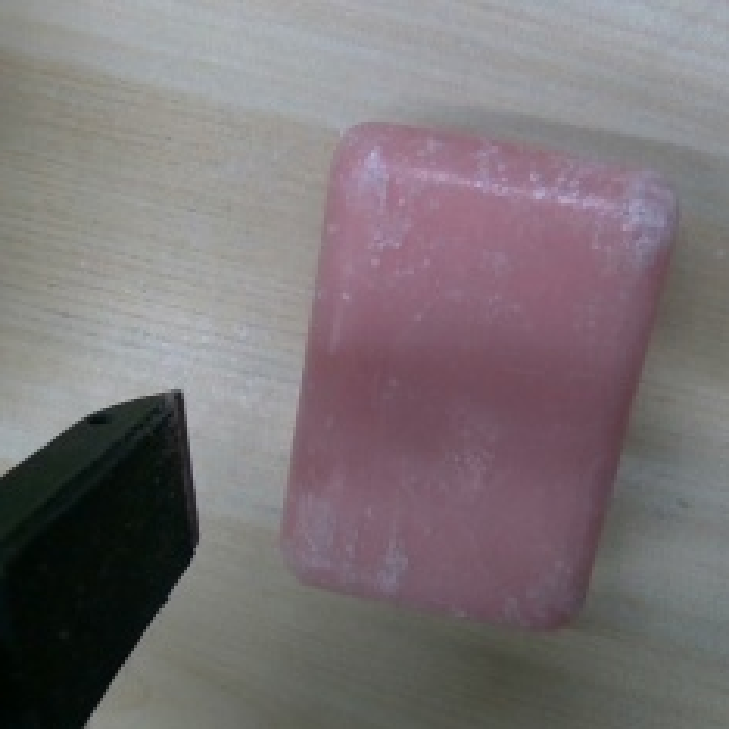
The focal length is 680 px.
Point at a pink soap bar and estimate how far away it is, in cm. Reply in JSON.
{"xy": [484, 372], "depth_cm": 10.1}
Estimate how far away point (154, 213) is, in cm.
13.1
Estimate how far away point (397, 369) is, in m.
0.10
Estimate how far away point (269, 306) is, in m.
0.13
